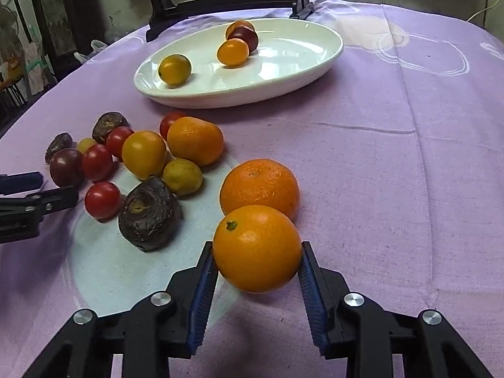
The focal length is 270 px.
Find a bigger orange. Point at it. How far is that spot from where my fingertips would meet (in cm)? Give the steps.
Where the fingertips would meet: pixel (260, 255), depth ≈ 12.9 cm
Bigger orange: pixel (259, 190), depth ≈ 13.9 cm
Forward = object depth − fingertip depth = 13.9 − 12.9 = 1.0 cm
Right of the fingertips ≈ -0.1 cm
Down from the fingertips ≈ -3.2 cm
Total distance = √(forward² + right² + down²) = √(1.0² + (-0.1)² + (-3.2)²) = 3.4 cm
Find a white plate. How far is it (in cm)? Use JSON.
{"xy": [300, 77], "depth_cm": 21.6}
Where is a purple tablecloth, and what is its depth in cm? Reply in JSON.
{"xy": [452, 190], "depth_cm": 15.4}
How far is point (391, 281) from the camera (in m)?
0.12
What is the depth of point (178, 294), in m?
0.08
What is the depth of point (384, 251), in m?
0.14
